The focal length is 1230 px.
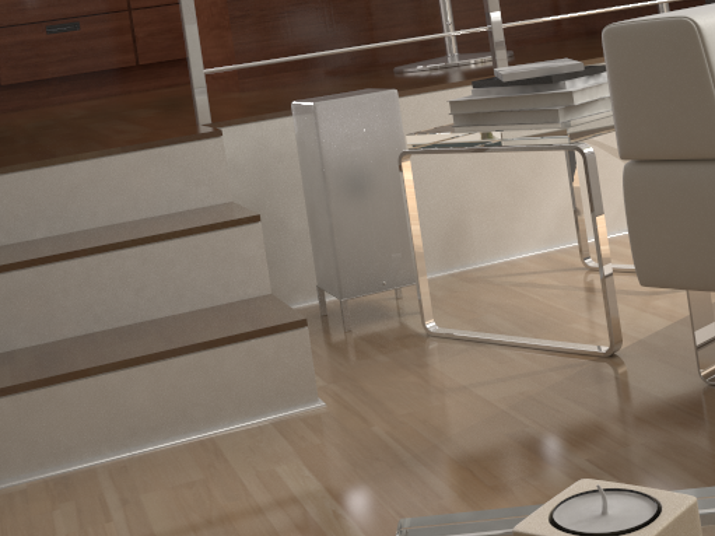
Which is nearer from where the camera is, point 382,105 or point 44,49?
point 382,105

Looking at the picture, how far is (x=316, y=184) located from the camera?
2.61 m

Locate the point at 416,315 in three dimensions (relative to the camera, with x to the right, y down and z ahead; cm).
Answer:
(12, 10, 266)

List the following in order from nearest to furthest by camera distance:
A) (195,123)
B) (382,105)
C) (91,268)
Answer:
(91,268) → (382,105) → (195,123)

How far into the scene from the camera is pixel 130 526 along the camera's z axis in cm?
178

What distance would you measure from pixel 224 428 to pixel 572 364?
1.96ft

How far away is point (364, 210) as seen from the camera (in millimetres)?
2591

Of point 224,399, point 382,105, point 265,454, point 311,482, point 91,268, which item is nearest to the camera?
point 311,482

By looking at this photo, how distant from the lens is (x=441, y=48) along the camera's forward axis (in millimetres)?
4277

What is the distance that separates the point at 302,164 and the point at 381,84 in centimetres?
70

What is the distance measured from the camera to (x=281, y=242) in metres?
2.88

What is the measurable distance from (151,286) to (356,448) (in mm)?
569

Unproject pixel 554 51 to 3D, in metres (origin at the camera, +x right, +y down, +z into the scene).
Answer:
(0.61, -0.66, 3.73)

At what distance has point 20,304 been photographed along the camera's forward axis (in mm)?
2229

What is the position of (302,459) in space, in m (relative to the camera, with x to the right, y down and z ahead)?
(-0.08, 0.28, 1.92)

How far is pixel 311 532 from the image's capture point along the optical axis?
1.66 m

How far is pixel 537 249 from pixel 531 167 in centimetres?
20

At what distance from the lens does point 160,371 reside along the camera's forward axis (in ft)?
6.78

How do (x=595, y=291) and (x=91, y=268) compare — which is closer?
(x=91, y=268)

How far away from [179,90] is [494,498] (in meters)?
3.69

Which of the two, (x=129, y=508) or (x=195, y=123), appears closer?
(x=129, y=508)

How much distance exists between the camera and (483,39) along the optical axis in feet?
14.2

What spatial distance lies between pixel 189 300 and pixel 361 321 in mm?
489
